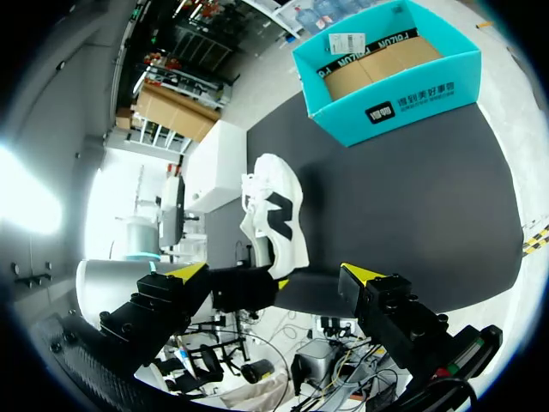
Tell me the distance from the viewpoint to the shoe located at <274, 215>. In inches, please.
14.6 in

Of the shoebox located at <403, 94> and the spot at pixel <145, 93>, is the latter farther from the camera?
yes

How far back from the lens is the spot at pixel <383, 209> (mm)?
334 mm

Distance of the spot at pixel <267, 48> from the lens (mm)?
2547 mm

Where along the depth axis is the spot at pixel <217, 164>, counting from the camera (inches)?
24.2 in

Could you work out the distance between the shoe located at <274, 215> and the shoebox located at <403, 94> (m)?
0.350 m

